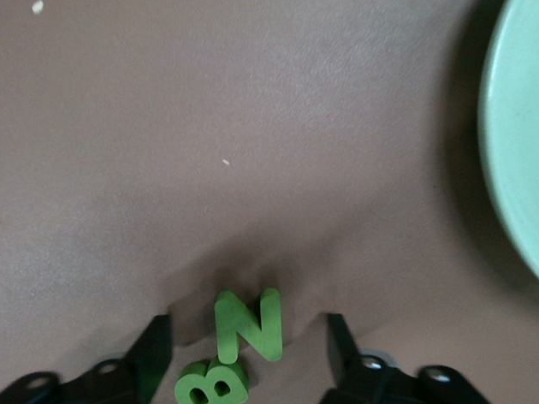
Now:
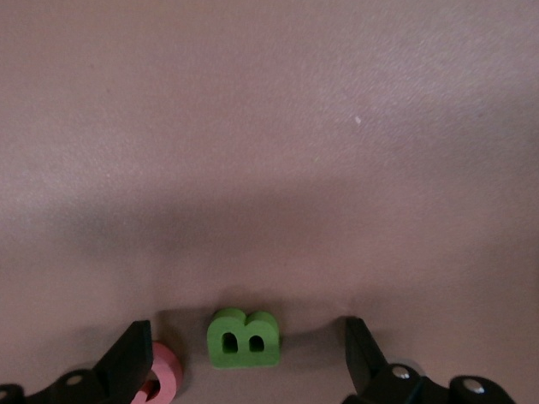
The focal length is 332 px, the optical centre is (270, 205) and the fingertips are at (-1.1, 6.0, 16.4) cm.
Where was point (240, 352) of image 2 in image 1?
[211, 401]
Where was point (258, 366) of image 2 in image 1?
out of view
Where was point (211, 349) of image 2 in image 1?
out of view
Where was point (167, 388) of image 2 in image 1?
out of view
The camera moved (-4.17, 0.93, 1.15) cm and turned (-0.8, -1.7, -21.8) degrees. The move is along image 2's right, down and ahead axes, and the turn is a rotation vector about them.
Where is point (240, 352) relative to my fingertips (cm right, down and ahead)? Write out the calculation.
In image 1: (211, 401)
Lens distortion: small
Corrected for the turn = (211, 401) rotated by (0.8, 1.7, 21.8) degrees = (155, 360)
Disparity in x = 155 - 240 = -85 px
Pixels from centre = 155 - 270 = -115 px
Depth = (focal length * move right - pixels from centre * move ahead) / disparity = (332 * (-4.17) - (-115) * 1.15) / (-85) = (-1384.44 - (-132.25)) / (-85) = -1252.19 / (-85) = 14.7 cm
Right of the camera = (x - centre x) * depth / focal length = (240 - 270) * 14.7 / 332 = -1.3 cm
Down from the camera = (y - centre y) * depth / focal length = (352 - 205) * 14.7 / 332 = 6.5 cm
Offset = (right, down, depth) - fingertips = (-1.3, 6.5, 14.7) - (-1.1, 6.0, 16.4) = (-0.2, 0.5, -1.7) cm
If I closed now, would that point be between the fingertips? yes
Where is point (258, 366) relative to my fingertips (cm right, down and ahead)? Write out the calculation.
In image 1: out of view, so can't triangulate
Depth: about 14.6 cm
Right of the camera = (x - centre x) * depth / focal length = (258 - 270) * 14.6 / 332 = -0.5 cm
Down from the camera = (y - centre y) * depth / focal length = (366 - 205) * 14.6 / 332 = 7.1 cm
Offset = (right, down, depth) - fingertips = (-0.5, 7.1, 14.6) - (-1.1, 6.0, 16.4) = (0.6, 1.1, -1.8) cm
If I closed now, would that point be between the fingertips? yes
